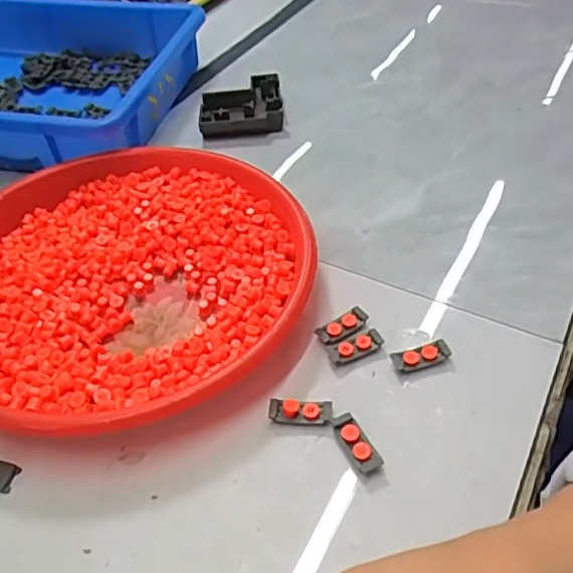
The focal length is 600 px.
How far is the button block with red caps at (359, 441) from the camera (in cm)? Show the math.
Edge pixels: (337, 417), (374, 473)
Real span: about 3.6 cm
Span in the image = sqrt((374 - 337)^2 + (473 - 417)^2) = 67 px
Depth = focal length * real span / span in the image = 600 * 3.6 / 67 = 32.2 cm
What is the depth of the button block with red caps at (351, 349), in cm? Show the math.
Edge pixels: (330, 359), (381, 336)
Real span: about 3.4 cm
Span in the image = sqrt((381 - 330)^2 + (359 - 336)^2) = 56 px
Depth = focal length * real span / span in the image = 600 * 3.4 / 56 = 36.4 cm
